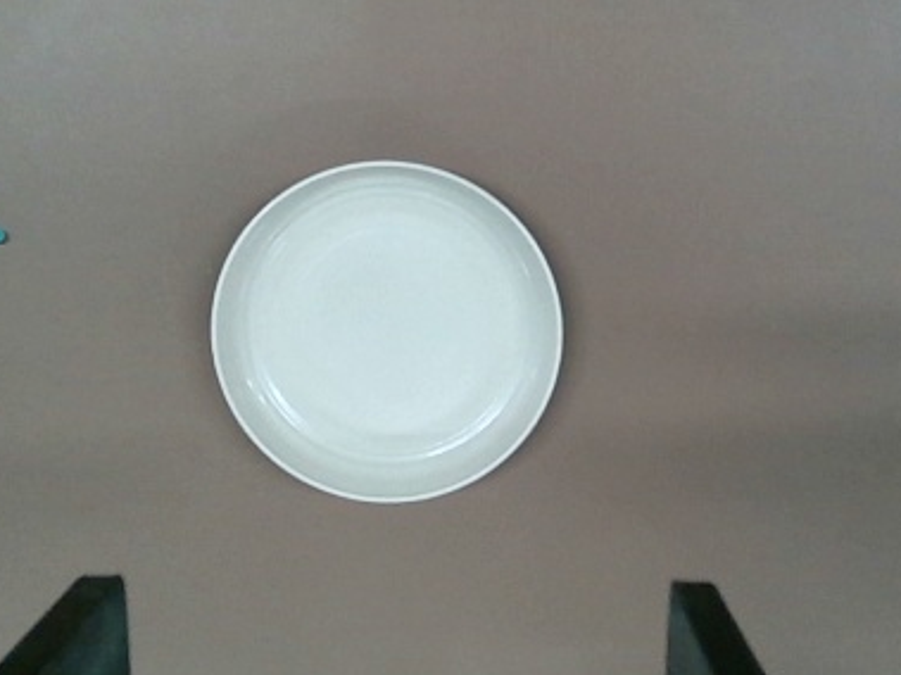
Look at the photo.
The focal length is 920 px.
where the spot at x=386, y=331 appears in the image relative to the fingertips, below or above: above
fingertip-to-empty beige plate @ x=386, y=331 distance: 37.9 centimeters
